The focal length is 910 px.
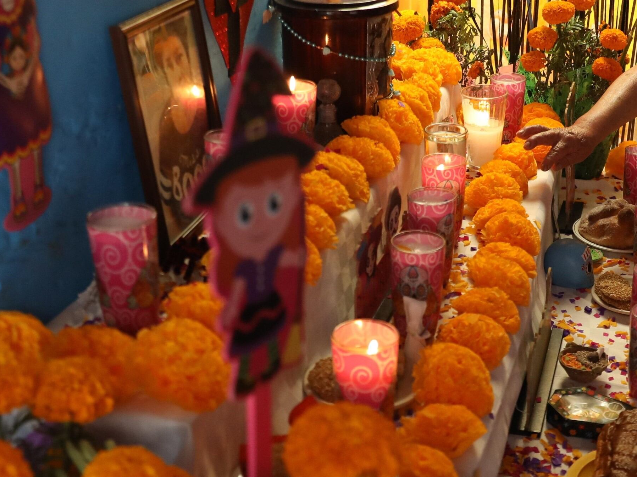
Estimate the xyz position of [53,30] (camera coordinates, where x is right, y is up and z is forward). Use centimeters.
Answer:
(-33, 26, 116)

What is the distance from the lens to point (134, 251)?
1.12 meters

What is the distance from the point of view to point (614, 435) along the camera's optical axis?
1399 mm

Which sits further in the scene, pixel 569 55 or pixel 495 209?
pixel 569 55

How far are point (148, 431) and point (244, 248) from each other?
37 centimetres

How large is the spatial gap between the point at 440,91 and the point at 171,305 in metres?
1.15

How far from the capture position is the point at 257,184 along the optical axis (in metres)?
0.73

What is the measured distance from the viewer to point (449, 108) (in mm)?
2281

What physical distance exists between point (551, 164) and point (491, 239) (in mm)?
430

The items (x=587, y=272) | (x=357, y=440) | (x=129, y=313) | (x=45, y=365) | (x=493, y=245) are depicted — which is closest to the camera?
(x=357, y=440)

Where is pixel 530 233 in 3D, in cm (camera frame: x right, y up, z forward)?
(43, 1, 178)

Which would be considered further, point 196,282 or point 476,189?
point 476,189

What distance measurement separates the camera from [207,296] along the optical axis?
1.13m

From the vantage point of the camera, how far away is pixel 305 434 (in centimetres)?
80

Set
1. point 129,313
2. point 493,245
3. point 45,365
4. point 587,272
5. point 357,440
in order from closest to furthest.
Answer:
point 357,440 < point 45,365 < point 129,313 < point 493,245 < point 587,272

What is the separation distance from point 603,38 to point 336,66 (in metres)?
0.92

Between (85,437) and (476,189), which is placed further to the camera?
(476,189)

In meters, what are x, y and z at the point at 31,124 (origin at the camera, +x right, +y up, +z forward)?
(-0.34, 0.14, 1.13)

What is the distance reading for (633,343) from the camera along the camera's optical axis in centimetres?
161

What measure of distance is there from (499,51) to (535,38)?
92 centimetres

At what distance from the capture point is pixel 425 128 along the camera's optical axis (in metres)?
1.98

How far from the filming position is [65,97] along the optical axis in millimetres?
1204

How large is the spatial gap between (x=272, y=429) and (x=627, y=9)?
7.90 ft
